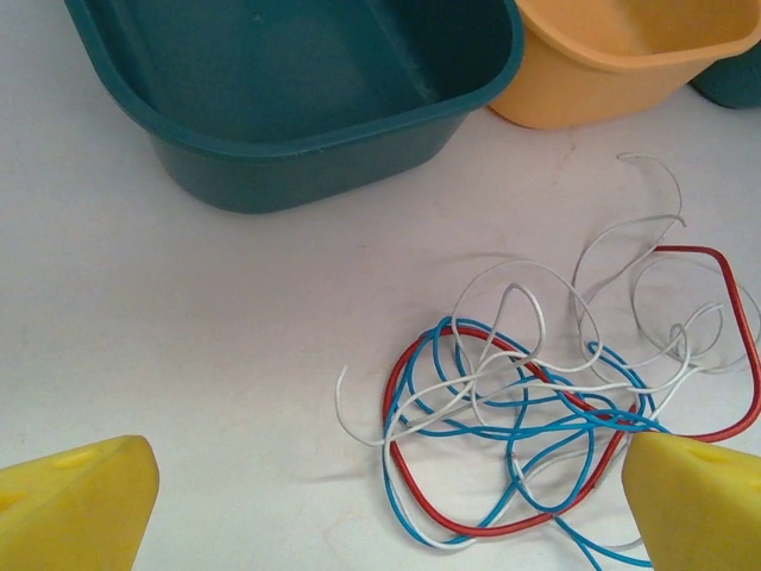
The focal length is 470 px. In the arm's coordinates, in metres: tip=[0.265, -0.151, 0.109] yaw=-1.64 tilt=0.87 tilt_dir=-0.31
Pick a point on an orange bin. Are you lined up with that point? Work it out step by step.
Orange bin: at (603, 60)
Spot straight below the gripper: (321, 466)
Gap right in the image ≈ 0.103 m
Gap up in the image ≈ 0.160 m
Image right, in the arm's axes = (cos(yaw), sin(yaw)) = (cos(-1.64), sin(-1.64)) = (-0.069, -0.998)
Image up, in the arm's axes = (-sin(yaw), cos(yaw)) = (0.998, -0.069)
Move = gap right * image right + gap up * image up = 0.103 * (-0.069, -0.998) + 0.160 * (0.998, -0.069) = (0.153, -0.114) m
Goal = tip + move = (0.265, -0.151) + (0.153, -0.114) = (0.418, -0.265) m
Length of the move = sqrt(0.153^2 + (-0.114)^2) = 0.191 m
Lined up (within 0.02 m)? 0.191 >= 0.02, so no
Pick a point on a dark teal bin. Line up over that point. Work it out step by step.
Dark teal bin: at (276, 104)
Spot straight below the gripper: (321, 466)
Gap right in the image ≈ -0.030 m
Gap up in the image ≈ 0.162 m
Image right, in the arm's axes = (cos(yaw), sin(yaw)) = (cos(-1.64), sin(-1.64)) = (-0.069, -0.998)
Image up, in the arm's axes = (-sin(yaw), cos(yaw)) = (0.998, -0.069)
Move = gap right * image right + gap up * image up = -0.030 * (-0.069, -0.998) + 0.162 * (0.998, -0.069) = (0.164, 0.019) m
Goal = tip + move = (0.265, -0.151) + (0.164, 0.019) = (0.429, -0.132) m
Length of the move = sqrt(0.164^2 + 0.019^2) = 0.165 m
Already lined up (within 0.02 m)? 0.165 >= 0.02, so no
